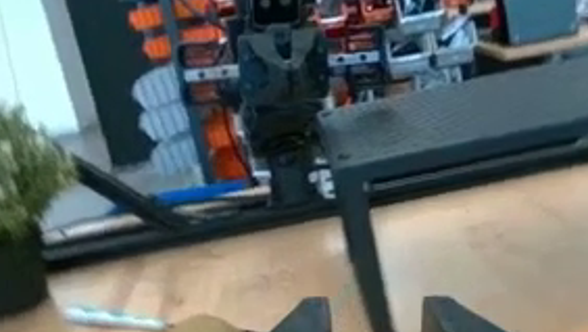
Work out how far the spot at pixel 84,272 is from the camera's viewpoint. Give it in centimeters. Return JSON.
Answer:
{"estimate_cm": 74.5}
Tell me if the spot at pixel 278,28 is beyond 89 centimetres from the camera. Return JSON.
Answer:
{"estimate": false}
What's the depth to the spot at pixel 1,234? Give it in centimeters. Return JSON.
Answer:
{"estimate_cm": 60.8}
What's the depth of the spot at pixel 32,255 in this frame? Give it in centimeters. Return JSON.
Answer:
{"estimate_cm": 65.7}
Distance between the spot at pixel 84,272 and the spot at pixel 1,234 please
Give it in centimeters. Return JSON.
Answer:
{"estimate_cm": 15.1}
